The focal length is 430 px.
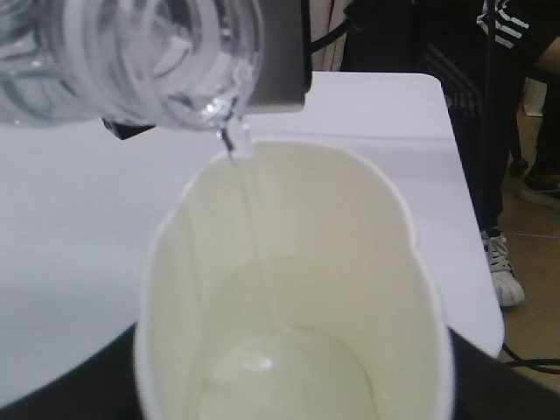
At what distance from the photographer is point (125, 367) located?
76mm

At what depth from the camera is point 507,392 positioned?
0.07 meters

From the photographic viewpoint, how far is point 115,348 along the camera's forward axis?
0.08m

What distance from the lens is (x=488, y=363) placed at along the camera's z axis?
0.08 metres

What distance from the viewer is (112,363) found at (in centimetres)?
7.7
